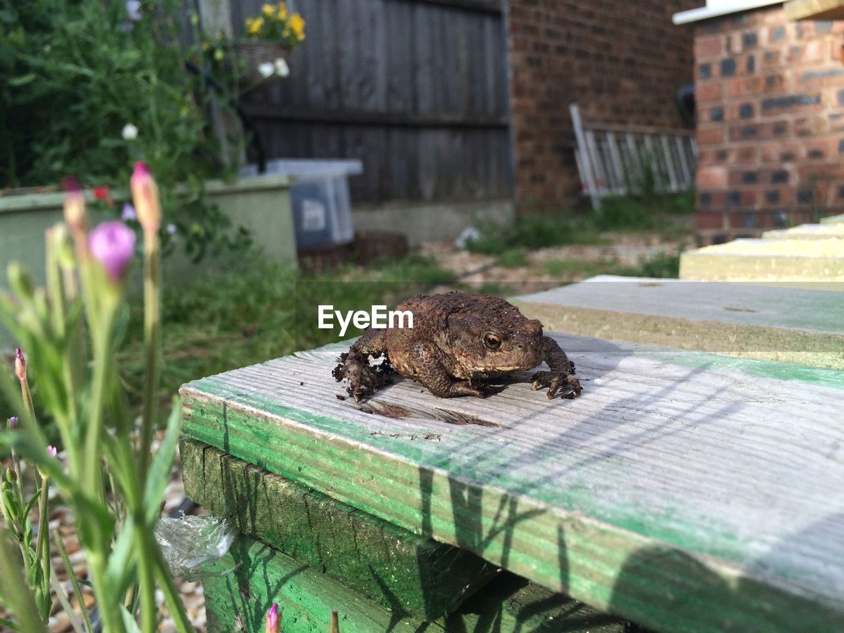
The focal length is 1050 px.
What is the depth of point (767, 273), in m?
1.762
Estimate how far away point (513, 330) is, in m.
1.280
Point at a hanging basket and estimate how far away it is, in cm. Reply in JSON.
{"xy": [252, 62], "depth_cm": 394.8}
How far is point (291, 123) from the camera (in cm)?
475.7
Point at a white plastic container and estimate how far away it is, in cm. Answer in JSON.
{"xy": [317, 198], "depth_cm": 432.4}
